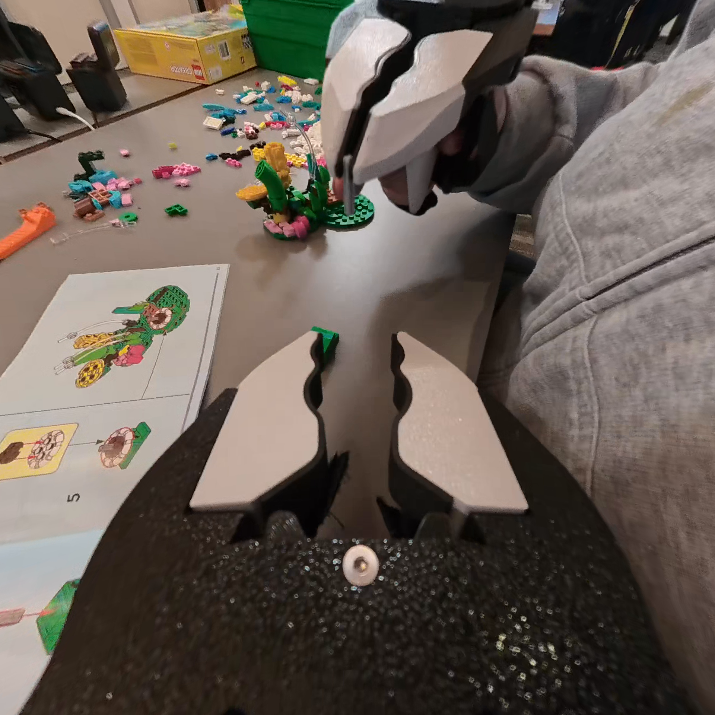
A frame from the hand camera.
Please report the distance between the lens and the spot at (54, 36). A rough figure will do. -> 107 inches, roughly.
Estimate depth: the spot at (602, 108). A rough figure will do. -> Looks like 8 inches.
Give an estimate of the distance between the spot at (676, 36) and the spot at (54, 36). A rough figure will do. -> Around 231 inches, point to point.
